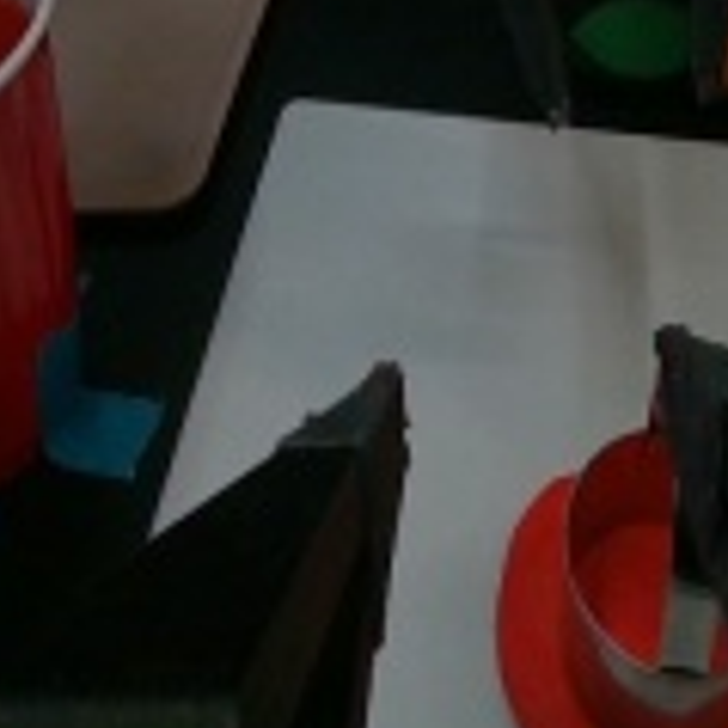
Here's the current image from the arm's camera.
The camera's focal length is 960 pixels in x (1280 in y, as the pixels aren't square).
For this image, determine the depth of the spot at pixel (76, 461).
0.319 m

I'm wondering how far the spot at pixel (100, 204) is from the spot at pixel (327, 113).
0.091 m

Need depth of the spot at pixel (327, 113) from the camera.
0.395 m

I want to know how far the spot at pixel (425, 45) is from the camera.
0.415 m

Check whether the distance from the camera to the spot at pixel (278, 88) exceeds 0.29 m.
yes

camera to the spot at pixel (100, 204) distance pls
0.377 m

How far from the camera would you say the spot at pixel (333, 168) is?
0.378 m

